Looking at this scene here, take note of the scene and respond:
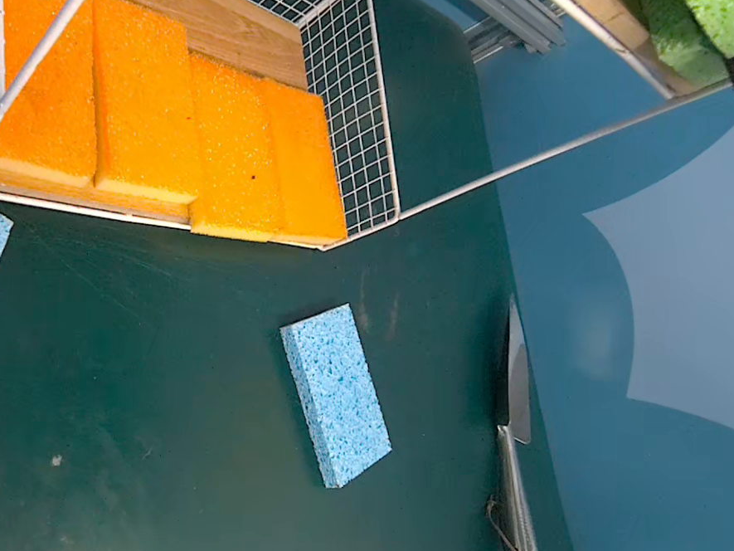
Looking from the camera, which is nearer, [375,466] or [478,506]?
[375,466]

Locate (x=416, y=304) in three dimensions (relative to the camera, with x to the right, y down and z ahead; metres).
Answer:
(0.040, 0.028, 0.577)

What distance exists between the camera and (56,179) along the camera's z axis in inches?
10.52

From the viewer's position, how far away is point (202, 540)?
0.329 meters

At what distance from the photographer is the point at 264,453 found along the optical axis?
0.383 meters

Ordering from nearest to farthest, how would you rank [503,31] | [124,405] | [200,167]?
[124,405]
[200,167]
[503,31]

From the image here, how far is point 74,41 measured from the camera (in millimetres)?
281

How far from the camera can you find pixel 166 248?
0.345 metres

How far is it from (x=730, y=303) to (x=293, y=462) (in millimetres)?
525

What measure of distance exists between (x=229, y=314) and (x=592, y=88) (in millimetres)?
570

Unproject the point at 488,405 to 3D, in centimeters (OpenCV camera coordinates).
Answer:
(11.6, 12.9, 64.9)

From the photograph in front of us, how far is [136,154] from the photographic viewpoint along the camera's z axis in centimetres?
30.2

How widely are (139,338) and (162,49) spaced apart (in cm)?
17.2

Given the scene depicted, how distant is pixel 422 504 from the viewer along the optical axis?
20.57 inches

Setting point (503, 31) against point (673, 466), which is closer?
point (673, 466)

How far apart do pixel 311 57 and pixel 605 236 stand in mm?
440

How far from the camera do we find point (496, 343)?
69.6 centimetres

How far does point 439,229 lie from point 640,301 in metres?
0.256

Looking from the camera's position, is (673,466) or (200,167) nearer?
(200,167)

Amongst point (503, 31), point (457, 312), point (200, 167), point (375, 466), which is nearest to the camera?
point (200, 167)

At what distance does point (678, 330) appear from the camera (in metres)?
0.731

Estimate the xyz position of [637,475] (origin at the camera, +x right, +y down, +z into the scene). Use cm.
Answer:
(28.9, 21.2, 74.5)

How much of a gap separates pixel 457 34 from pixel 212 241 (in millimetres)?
534
